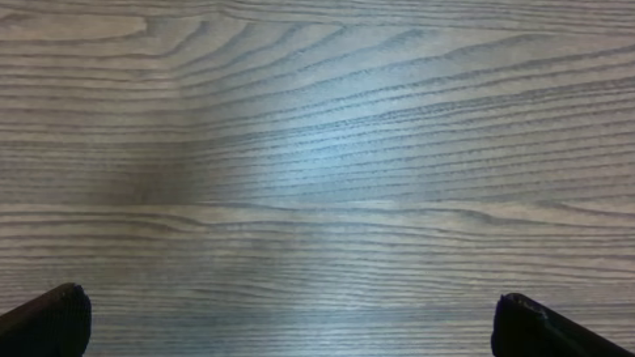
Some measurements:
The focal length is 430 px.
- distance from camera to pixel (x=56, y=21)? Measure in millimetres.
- Approx. 258 millimetres.
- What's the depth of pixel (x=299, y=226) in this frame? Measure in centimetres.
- Approx. 28 centimetres.
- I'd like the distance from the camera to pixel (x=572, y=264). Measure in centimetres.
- Approx. 31 centimetres.
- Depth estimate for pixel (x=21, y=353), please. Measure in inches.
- Approx. 3 inches.
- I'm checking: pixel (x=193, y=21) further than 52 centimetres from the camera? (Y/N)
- N.
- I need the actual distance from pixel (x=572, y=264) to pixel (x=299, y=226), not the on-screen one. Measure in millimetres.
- Approx. 198 millimetres.
